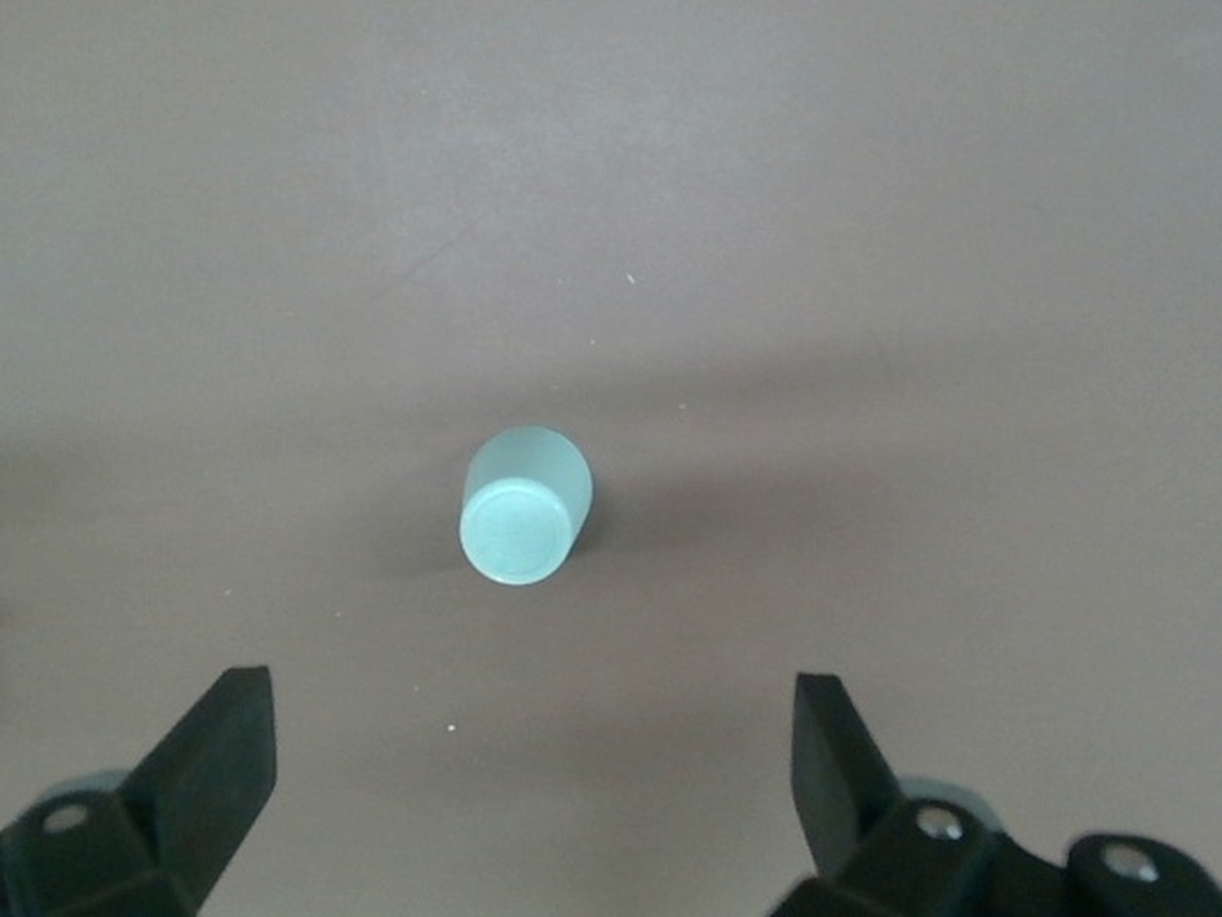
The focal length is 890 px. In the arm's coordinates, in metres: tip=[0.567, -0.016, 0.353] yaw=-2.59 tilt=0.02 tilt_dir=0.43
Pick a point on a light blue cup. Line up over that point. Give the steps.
Light blue cup: pixel (527, 489)
Where the gripper would land: (586, 406)
Offset right in the picture ≈ -0.027 m
Offset up in the picture ≈ -0.028 m
Picture right, in the arm's axes = (cos(yaw), sin(yaw)) = (cos(-2.59), sin(-2.59)) = (-0.852, -0.524)
Picture up, in the arm's axes = (-sin(yaw), cos(yaw)) = (0.524, -0.852)
Move = offset right · picture right + offset up · picture up = -0.027 · (-0.852, -0.524) + (-0.028) · (0.524, -0.852) = (0.008, 0.038) m
Goal = tip + move = (0.567, -0.016) + (0.008, 0.038) = (0.575, 0.022) m
Distance to move = √(0.008² + 0.038²) = 0.039 m
Lined up already (within 0.02 m)? 0.039 ≥ 0.02, so no
